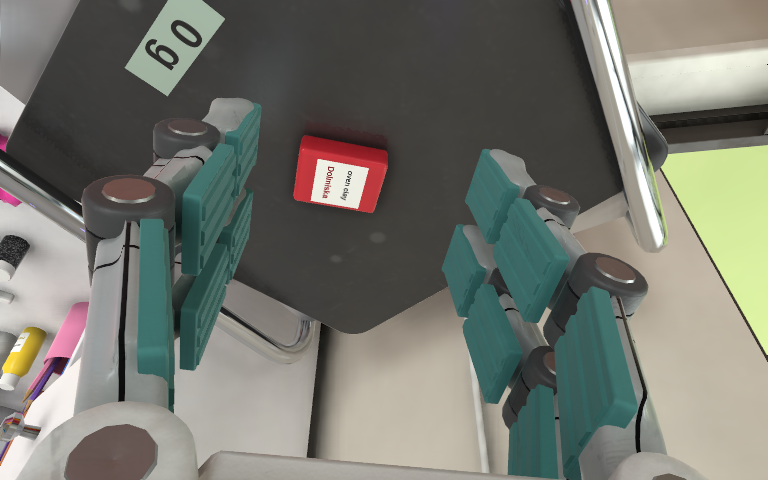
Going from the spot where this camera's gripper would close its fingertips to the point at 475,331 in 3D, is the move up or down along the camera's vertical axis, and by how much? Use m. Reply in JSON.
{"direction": "down", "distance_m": 0.031}

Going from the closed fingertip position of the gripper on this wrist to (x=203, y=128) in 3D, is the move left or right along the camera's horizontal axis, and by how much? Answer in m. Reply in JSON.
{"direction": "left", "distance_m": 0.036}

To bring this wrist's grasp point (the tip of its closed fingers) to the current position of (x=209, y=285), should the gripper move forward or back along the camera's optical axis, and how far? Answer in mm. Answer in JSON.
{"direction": "back", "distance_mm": 32}

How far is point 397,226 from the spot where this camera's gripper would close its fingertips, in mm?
202

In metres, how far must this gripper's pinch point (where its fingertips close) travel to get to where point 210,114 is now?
0.051

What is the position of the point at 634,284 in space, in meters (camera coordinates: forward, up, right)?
(0.100, -0.009, 0.051)

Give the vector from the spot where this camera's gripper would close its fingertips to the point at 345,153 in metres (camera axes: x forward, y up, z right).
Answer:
(0.139, 0.044, -0.016)

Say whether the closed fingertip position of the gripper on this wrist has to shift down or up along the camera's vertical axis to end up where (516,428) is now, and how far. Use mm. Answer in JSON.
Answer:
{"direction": "down", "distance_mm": 50}

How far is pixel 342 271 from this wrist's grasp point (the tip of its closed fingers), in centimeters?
24.3

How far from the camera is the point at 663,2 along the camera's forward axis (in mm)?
809

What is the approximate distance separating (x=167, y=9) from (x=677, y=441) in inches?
17.00

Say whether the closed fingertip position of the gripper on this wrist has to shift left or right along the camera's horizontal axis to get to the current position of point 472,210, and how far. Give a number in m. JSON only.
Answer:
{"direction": "right", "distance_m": 0.035}

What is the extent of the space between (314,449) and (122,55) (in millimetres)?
453

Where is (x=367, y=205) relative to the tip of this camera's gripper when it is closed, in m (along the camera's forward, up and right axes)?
(0.164, 0.016, -0.004)

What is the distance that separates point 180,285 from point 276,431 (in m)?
0.449

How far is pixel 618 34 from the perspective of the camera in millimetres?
219

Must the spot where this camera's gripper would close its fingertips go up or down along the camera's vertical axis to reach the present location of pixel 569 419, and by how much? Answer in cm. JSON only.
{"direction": "down", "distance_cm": 3.6}

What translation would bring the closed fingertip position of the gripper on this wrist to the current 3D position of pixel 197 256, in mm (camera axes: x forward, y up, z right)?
(-48, -9, -31)

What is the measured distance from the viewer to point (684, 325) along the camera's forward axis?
0.427 metres

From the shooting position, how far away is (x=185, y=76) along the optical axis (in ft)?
0.870
